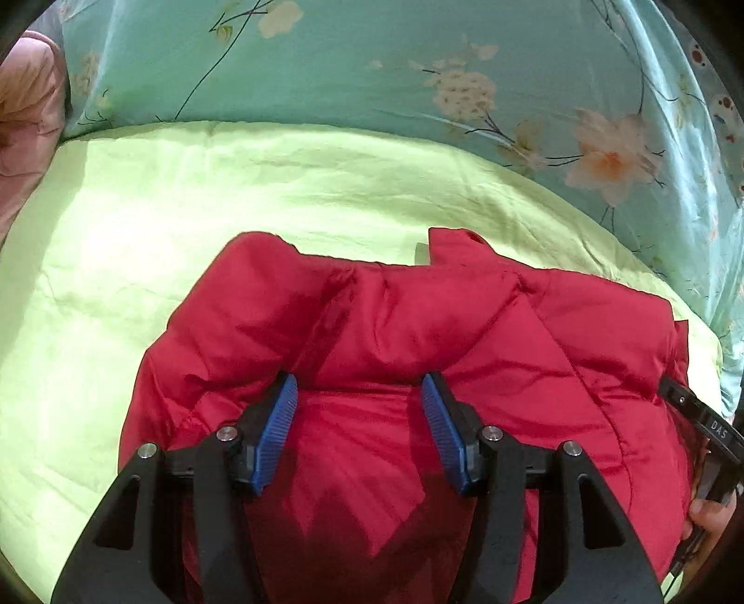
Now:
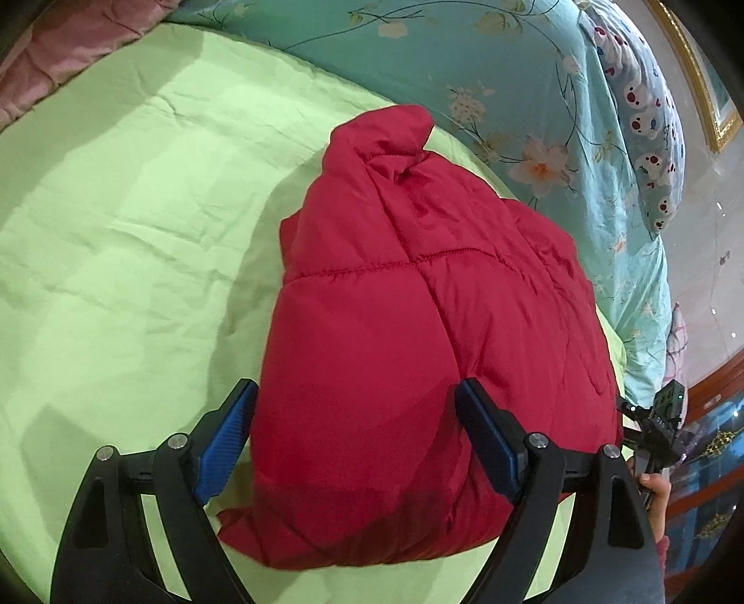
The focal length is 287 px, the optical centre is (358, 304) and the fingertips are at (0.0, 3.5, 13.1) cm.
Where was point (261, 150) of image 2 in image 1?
[133, 330]
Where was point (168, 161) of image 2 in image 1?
[53, 382]
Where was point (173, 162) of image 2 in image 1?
[56, 384]
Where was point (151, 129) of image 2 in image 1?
[42, 328]
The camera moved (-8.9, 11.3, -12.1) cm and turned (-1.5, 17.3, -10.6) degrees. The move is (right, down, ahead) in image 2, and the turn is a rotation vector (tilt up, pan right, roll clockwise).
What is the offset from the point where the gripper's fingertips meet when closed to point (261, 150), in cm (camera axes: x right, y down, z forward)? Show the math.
Same point in image 1: (133, 330)
Lens distortion: too large to triangulate
Estimated depth ≈ 20.4 cm
Right of the camera ≈ -8.1 cm
Down from the camera ≈ -12.7 cm
Offset = (right, down, depth) - fingertips = (-8.1, -12.7, 20.4) - (0.0, 3.5, 13.1) = (-8.1, -16.2, 7.3) cm
Between the fingers? no
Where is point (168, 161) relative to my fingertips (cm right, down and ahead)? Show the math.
Same point in image 1: (53, 382)
Lens distortion: too large to triangulate
Estimated depth ≈ 15.5 cm
Right of the camera ≈ -13.8 cm
Down from the camera ≈ -10.4 cm
Offset = (right, down, depth) - fingertips = (-13.8, -10.4, 15.5) - (0.0, 3.5, 13.1) = (-13.8, -13.9, 2.4) cm
Between the fingers? no
